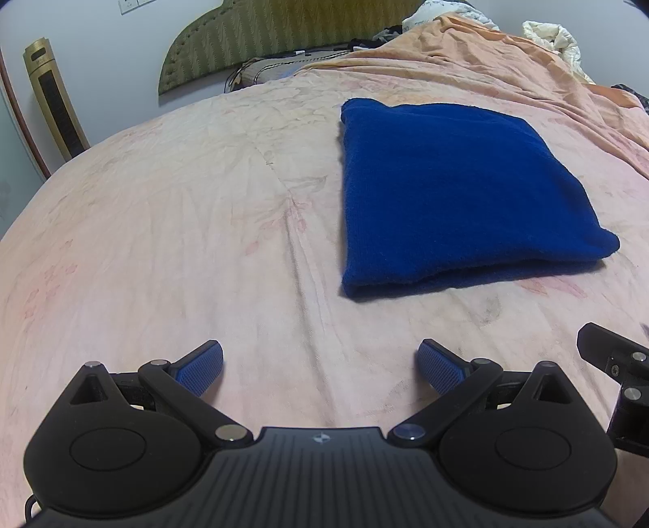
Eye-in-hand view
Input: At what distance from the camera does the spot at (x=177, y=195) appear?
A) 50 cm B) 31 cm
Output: B)
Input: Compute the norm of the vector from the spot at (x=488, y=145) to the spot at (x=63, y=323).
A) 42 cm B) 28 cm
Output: A)
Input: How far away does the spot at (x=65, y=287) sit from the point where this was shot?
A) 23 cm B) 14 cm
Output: A)
